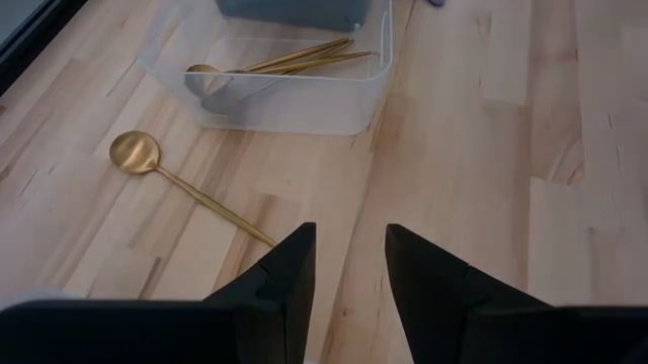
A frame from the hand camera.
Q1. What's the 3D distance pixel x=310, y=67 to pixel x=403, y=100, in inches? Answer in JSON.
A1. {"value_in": 4.0}

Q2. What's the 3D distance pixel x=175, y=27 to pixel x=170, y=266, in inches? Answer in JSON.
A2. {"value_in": 11.0}

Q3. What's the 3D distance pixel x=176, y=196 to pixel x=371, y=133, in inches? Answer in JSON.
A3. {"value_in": 7.2}

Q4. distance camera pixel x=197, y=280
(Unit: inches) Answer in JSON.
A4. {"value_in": 10.0}

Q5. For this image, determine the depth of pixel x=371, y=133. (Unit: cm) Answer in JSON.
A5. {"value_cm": 31.0}

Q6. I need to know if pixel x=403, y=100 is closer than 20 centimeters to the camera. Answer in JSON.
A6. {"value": false}

